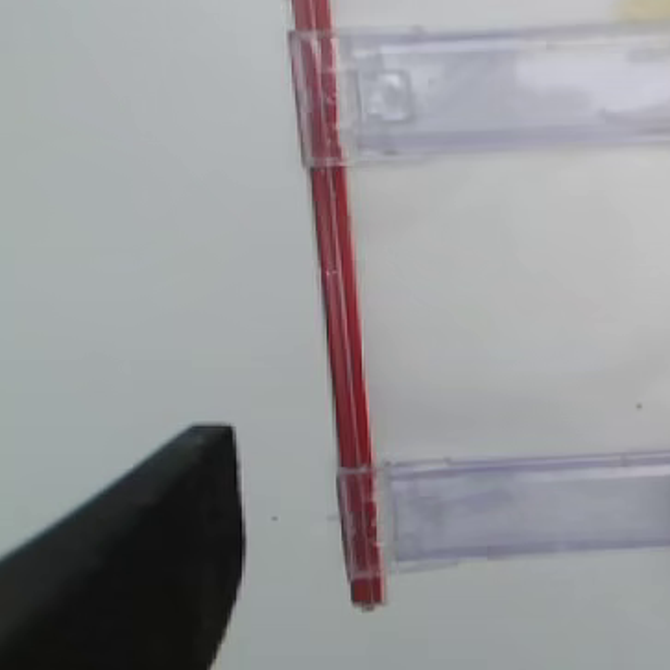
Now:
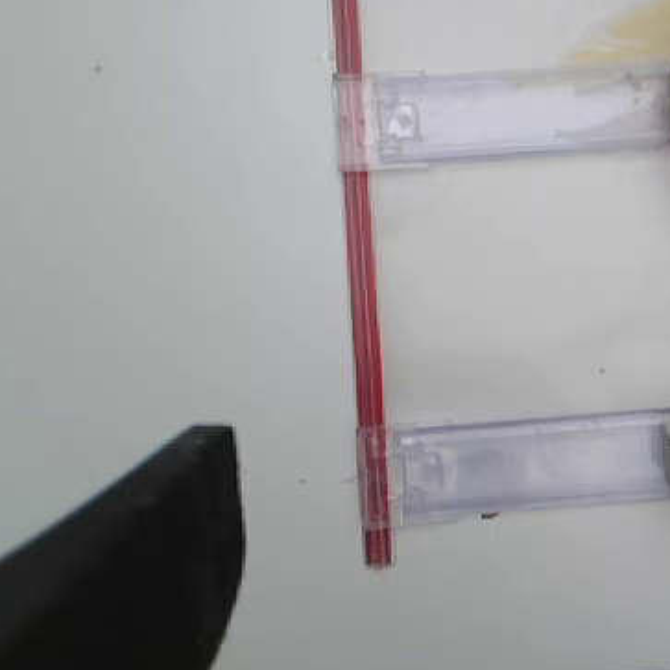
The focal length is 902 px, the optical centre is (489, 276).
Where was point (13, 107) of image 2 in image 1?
out of view
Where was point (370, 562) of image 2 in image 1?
[358, 601]
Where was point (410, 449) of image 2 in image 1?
[403, 494]
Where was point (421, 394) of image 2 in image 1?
[412, 428]
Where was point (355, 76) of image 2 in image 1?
[321, 33]
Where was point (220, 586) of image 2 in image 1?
on the gripper
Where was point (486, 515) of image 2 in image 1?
[491, 559]
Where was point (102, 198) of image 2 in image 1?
out of view
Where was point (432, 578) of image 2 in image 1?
[430, 620]
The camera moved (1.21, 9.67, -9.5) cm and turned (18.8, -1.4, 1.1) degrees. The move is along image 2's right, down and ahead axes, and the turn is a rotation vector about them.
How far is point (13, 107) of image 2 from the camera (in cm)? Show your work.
Same point in image 1: out of view, so can't triangulate
Depth ≈ 36.1 cm
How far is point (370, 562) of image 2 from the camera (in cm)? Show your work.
Same point in image 1: (358, 601)
Lens distortion: small
With the camera's turn undone = (358, 601) rotated by (-18.8, 1.4, -1.1) degrees = (367, 997)
Parallax in y = 997 - 562 = 435 px
Pixels from centre = 997 - 276 = 721 px
Depth = (focal length × move down - pixels from centre × move ahead) / parallax = (902 × 9.67 - 721 × (-9.5)) / 435 = (8722.34 - (-6849.5)) / 435 = 15571.84 / 435 = 35.8 cm
